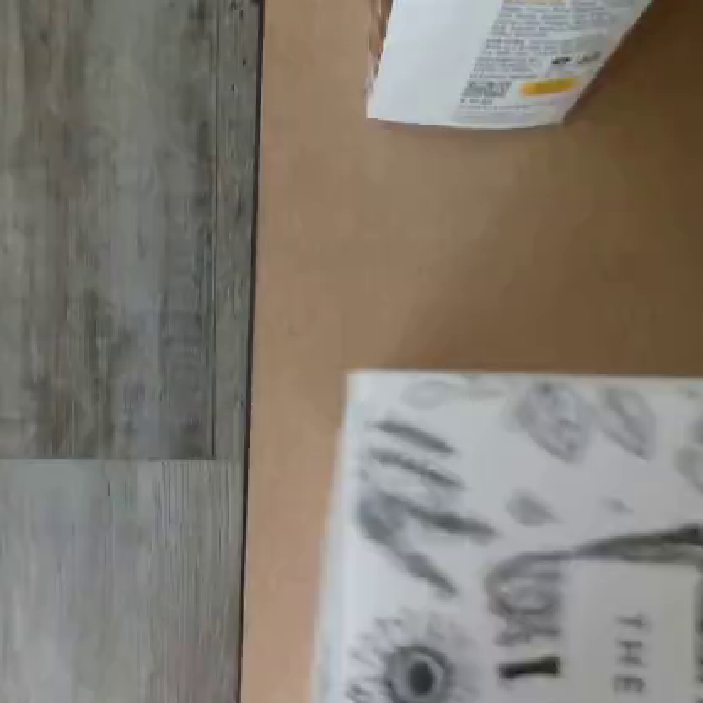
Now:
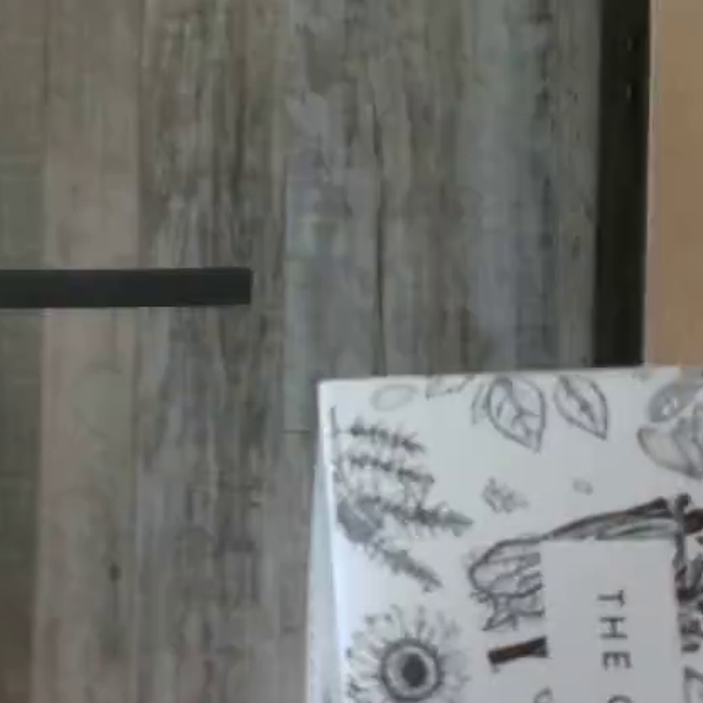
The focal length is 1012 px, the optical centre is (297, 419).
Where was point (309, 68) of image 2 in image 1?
out of view
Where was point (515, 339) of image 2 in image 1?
[159, 332]
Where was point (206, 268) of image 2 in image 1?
out of view
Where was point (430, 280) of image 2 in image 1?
[47, 253]
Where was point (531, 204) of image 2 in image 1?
[183, 153]
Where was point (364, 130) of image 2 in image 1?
out of view
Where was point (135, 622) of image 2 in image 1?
out of view
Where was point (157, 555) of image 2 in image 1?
out of view
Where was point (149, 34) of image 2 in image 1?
out of view
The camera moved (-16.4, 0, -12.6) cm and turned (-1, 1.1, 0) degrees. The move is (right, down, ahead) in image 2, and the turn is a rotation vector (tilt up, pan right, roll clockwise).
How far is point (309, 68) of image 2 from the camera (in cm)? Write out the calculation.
In image 1: out of view, so can't triangulate
Depth by eye ~ 50.2 cm
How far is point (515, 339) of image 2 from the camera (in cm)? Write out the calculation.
In image 1: (159, 332)
Lens distortion: small
Corrected for the turn = (159, 332) rotated by (1, -1.1, 0) degrees = (139, 314)
Disparity in x = 139 - 515 = -376 px
Pixels from centre = 139 - 297 = -158 px
Depth = (focal length * move right - pixels from centre * move ahead) / disparity = (1012 * (-16.4) - (-158) * (-12.6)) / (-376) = (-16596.8 - 1990.8) / (-376) = -18587.6 / (-376) = 49.4 cm
